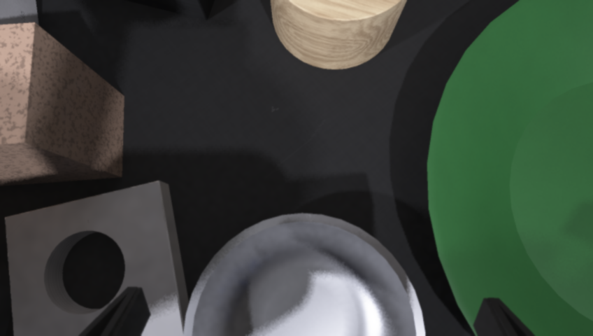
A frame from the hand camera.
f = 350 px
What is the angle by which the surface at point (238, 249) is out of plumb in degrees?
approximately 24 degrees
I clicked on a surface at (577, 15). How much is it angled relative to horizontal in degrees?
approximately 29 degrees
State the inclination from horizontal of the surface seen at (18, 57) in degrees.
approximately 0 degrees
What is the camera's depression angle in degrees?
approximately 78 degrees
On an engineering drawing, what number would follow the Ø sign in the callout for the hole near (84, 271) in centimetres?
approximately 3.1 centimeters
